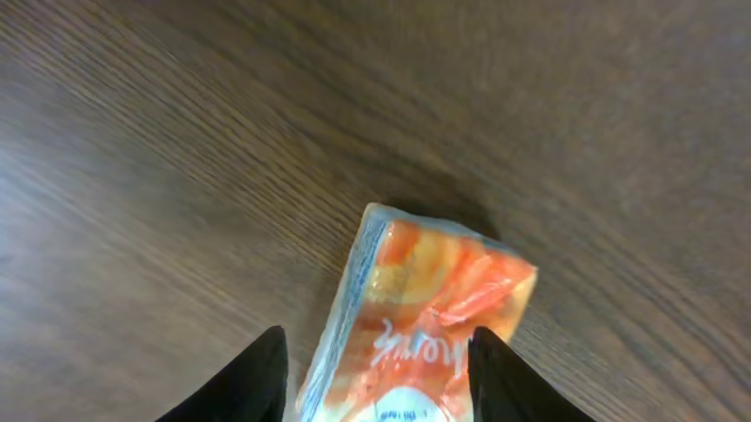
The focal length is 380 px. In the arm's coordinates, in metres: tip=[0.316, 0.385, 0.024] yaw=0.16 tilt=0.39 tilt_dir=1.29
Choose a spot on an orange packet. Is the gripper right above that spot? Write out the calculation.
Orange packet: pixel (428, 311)
Where the gripper would land: (366, 336)
Error right in the picture ≈ 0.017 m
Error up in the picture ≈ 0.006 m
Picture right, in the arm's axes = (cos(yaw), sin(yaw)) = (cos(0.16), sin(0.16)) = (0.987, 0.159)
Picture up, in the arm's axes = (-sin(yaw), cos(yaw)) = (-0.159, 0.987)
Move = error right × picture right + error up × picture up = 0.017 × (0.987, 0.159) + 0.006 × (-0.159, 0.987) = (0.016, 0.009) m
New position = tip + move = (0.316, 0.385) + (0.016, 0.009) = (0.332, 0.394) m
Length of the move = √(0.016² + 0.009²) = 0.018 m
Lined up (within 0.02 m)? 0.018 < 0.02, so yes
